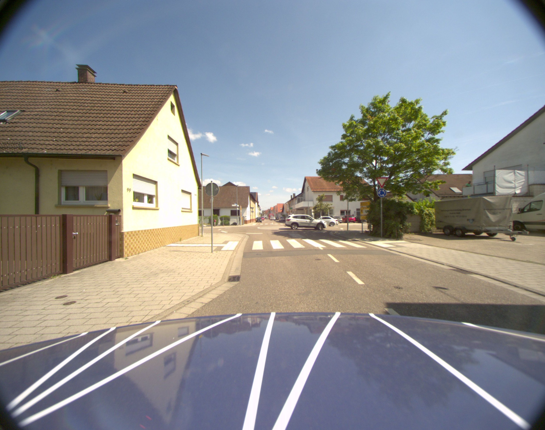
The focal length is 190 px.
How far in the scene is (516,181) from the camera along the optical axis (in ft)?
47.8

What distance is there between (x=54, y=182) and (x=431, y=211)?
20465 mm

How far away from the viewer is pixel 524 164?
57.1 feet

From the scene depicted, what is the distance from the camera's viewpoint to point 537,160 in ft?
54.5

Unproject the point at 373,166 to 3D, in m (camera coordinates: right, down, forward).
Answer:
(8.03, -4.11, 15.41)

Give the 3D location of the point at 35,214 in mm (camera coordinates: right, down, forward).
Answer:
(-8242, -97, 6613)

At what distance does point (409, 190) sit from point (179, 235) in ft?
47.7

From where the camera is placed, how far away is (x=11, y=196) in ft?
21.8

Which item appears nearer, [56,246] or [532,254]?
[56,246]

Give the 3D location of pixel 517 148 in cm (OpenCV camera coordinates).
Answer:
(2275, -643, 1784)

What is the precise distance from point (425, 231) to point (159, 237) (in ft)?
56.2

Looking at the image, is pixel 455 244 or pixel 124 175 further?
pixel 455 244

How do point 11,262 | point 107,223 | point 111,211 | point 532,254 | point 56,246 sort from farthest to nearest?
point 532,254
point 111,211
point 107,223
point 56,246
point 11,262

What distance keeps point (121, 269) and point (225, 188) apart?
3682cm

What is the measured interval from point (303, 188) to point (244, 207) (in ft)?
61.6

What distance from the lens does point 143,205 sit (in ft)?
27.4

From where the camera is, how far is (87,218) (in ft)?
22.2

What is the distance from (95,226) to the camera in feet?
19.4

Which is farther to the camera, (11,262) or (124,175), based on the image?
(124,175)

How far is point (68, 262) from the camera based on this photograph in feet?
16.5

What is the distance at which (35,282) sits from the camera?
4.37 meters

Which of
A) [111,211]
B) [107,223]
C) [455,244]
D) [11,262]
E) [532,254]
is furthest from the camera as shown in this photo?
[455,244]

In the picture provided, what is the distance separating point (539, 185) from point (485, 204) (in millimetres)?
9082
